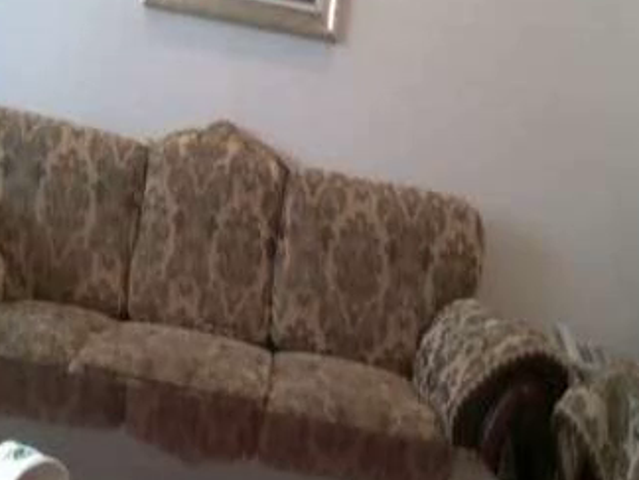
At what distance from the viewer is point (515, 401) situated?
1838 mm

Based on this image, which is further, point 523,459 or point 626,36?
point 626,36

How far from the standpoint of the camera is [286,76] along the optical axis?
8.901 feet

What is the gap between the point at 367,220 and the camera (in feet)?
7.94

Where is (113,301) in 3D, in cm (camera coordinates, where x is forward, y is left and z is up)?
(232.7, 77.1, -17.0)

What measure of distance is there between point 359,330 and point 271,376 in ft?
1.51

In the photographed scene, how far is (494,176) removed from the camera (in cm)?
276.8

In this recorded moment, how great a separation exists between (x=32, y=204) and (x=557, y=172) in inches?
83.30

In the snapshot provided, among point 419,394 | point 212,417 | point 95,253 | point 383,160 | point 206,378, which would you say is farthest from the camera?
point 383,160

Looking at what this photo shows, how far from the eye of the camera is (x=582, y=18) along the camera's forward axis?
277.4 centimetres

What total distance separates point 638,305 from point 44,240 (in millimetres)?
2429

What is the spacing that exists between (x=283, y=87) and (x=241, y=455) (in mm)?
1735

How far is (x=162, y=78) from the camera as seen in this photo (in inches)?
105.76

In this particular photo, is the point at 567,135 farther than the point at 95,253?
Yes

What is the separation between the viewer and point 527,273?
278.5cm

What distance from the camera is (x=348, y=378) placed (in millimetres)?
2065

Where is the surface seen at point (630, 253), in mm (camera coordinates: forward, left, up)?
(2807, -1296, -49)

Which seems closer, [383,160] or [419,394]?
[419,394]

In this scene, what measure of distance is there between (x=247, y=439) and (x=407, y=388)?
0.97 metres

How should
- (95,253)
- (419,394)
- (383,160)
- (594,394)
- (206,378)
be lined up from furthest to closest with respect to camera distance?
(383,160)
(95,253)
(419,394)
(206,378)
(594,394)

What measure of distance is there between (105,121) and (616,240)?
218.2cm

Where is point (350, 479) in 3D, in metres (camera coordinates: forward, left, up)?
(1.163, -0.054, -0.328)

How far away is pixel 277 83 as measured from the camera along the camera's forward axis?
271.2cm
